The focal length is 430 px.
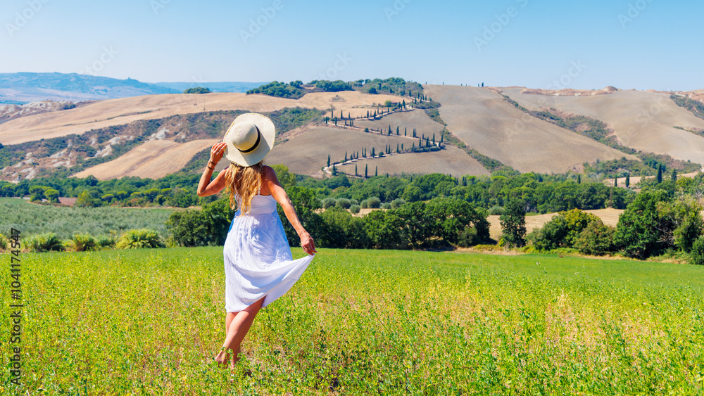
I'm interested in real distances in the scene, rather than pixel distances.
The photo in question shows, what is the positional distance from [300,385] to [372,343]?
1.19 metres

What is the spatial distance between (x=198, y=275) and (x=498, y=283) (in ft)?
23.8

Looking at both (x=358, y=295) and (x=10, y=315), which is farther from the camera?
(x=358, y=295)

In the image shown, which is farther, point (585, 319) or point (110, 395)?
point (585, 319)

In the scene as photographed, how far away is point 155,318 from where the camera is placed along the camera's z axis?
6.00 m

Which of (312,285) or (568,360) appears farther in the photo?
(312,285)

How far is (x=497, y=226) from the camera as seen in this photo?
75.0 metres

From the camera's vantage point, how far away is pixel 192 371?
404 cm

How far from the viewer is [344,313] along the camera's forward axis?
609cm

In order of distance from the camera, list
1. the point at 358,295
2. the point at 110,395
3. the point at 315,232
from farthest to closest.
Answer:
the point at 315,232 > the point at 358,295 > the point at 110,395

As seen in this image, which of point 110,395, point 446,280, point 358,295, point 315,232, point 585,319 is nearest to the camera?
point 110,395

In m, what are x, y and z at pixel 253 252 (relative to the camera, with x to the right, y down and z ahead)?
(-1.12, 0.62, 4.92)

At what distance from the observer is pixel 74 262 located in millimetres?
11336

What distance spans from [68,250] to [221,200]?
2142cm

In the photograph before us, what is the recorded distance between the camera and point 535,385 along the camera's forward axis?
3.58 metres

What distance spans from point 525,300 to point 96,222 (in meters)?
60.3

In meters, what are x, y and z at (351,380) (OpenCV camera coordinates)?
(0.00, 1.72, 4.07)

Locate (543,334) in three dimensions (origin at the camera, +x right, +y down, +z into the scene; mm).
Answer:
(2245, 1598, 5059)

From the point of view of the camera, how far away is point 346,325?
19.3 ft

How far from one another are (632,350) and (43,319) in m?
7.02

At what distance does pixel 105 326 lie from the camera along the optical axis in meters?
5.45

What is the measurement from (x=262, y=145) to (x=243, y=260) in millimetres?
1369

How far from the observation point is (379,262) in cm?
1998
